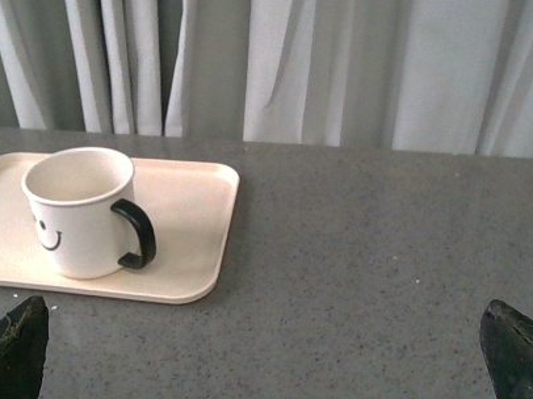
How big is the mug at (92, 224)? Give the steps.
Physical size ≈ 12.1 cm
Edge pixels: (69, 149), (107, 274)
Apparent size = √((107 − 69)² + (274 − 149)²) = 131 px
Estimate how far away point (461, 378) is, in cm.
37.0
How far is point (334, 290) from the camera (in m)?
0.447
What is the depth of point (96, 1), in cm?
62.7
